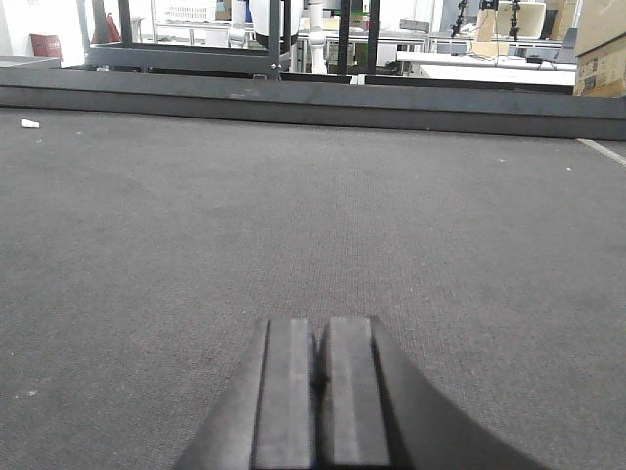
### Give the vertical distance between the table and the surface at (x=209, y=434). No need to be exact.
16cm

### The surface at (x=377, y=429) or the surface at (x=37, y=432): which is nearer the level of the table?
The surface at (x=37, y=432)

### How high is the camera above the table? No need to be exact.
22cm

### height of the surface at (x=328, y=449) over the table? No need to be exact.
16cm

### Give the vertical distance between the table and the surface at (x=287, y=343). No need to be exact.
16cm

